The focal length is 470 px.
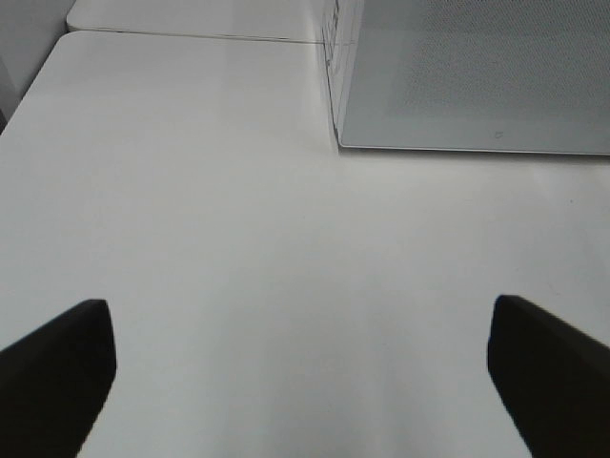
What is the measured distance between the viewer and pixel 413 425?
30.7cm

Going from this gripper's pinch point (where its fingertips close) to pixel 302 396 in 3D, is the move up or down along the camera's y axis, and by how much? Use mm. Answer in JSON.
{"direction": "down", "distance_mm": 94}

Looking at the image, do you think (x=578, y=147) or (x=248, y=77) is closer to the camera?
(x=578, y=147)

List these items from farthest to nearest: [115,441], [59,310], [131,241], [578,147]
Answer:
[578,147]
[131,241]
[59,310]
[115,441]

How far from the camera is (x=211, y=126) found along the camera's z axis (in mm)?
514

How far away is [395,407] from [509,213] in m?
0.224

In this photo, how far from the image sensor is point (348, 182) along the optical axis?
0.463 metres

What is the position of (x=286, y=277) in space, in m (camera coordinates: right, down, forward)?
(-0.014, 0.056, 0.380)

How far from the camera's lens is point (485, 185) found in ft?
1.531

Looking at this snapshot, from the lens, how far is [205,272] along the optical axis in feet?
1.242

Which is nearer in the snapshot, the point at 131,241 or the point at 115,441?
the point at 115,441

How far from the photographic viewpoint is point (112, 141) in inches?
19.15

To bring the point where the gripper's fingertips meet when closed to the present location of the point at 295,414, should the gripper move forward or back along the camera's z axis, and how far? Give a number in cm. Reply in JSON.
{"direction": "forward", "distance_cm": 18.6}

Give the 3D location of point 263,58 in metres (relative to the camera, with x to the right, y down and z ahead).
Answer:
(-0.052, -0.196, 0.619)

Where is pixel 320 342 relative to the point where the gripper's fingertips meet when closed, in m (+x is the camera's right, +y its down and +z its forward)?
(0.013, 0.065, 0.222)

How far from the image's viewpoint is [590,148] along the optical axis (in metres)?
0.492

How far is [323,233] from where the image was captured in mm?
415

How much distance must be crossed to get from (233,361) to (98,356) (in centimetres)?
23.0

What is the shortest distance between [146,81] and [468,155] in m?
0.381

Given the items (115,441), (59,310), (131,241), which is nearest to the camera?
(115,441)

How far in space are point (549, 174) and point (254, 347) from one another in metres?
0.349

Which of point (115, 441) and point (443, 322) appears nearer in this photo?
point (115, 441)

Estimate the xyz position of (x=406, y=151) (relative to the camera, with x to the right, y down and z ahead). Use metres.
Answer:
(0.109, -0.060, 0.498)

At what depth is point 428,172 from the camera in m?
0.476

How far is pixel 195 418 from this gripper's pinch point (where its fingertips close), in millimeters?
219

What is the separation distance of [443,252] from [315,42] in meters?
0.383

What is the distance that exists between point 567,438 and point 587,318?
329 millimetres
